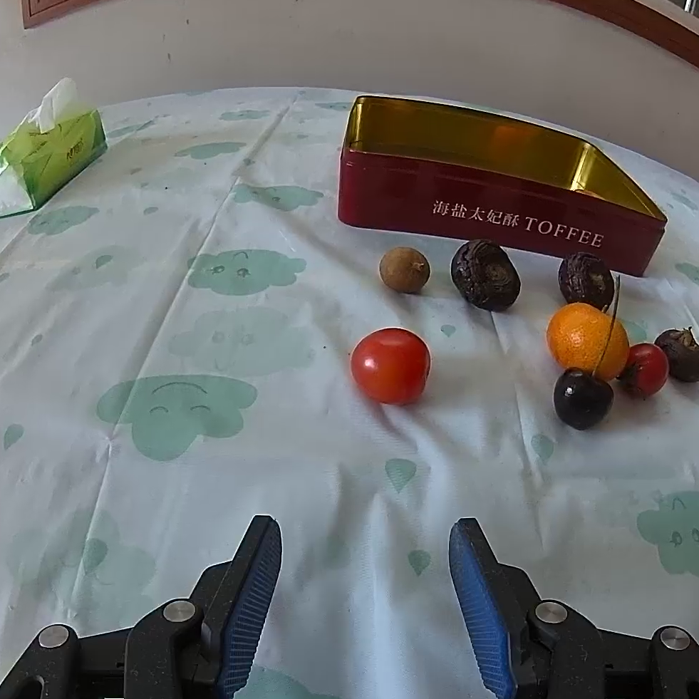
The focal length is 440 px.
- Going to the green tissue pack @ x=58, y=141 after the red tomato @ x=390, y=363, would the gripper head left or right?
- left
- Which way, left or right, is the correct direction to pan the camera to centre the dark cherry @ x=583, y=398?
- right
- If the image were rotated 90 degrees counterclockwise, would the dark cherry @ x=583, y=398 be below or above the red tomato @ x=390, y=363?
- above
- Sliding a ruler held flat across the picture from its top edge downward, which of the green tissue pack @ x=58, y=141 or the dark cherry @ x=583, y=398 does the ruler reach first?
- the green tissue pack
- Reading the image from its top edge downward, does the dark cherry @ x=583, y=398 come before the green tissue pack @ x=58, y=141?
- no
